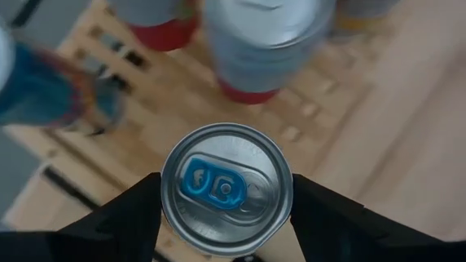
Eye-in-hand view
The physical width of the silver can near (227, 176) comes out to 5.3 cm.
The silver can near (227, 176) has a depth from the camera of 10.5 cm.
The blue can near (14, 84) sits 12.4 cm from the camera.
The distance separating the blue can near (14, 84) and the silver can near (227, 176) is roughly 10.9 cm.
